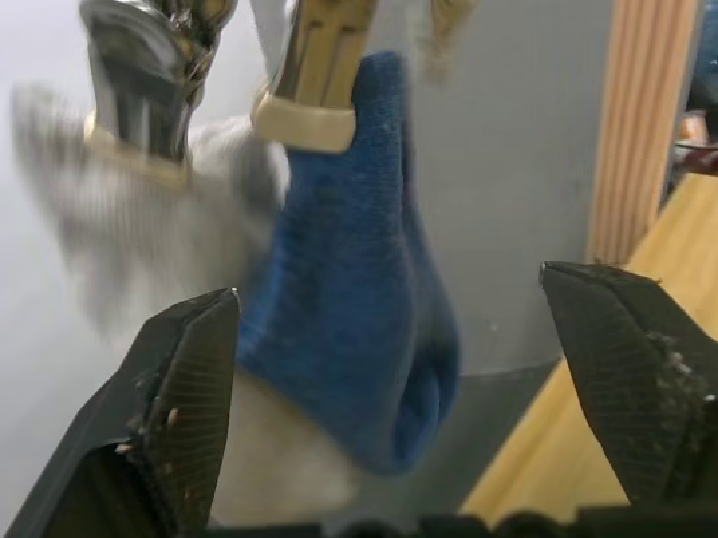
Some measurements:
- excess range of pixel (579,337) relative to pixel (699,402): 3.0 cm
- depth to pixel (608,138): 35.3 cm
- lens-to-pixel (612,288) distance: 8.2 cm
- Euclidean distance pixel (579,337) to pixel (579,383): 0.8 cm
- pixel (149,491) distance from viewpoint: 6.4 cm
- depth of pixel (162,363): 7.2 cm
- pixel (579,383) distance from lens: 9.4 cm
